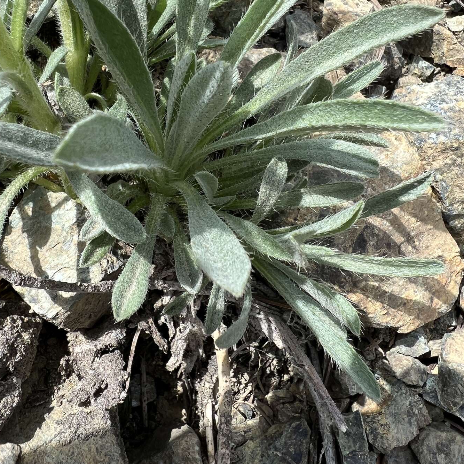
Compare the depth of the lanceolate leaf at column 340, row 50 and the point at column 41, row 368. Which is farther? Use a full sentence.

Comparing the point at column 41, row 368 and the lanceolate leaf at column 340, row 50, the more distant object is the point at column 41, row 368.

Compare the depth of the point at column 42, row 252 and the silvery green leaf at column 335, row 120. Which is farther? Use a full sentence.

Comparing the silvery green leaf at column 335, row 120 and the point at column 42, row 252, the more distant object is the point at column 42, row 252.

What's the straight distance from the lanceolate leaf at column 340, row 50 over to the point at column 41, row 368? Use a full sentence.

Going straight from the lanceolate leaf at column 340, row 50 to the point at column 41, row 368 covers 9.9 cm.

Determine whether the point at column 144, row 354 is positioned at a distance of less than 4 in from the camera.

No.

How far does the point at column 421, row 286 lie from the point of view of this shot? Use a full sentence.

The point at column 421, row 286 appears at a camera distance of 17.5 cm.

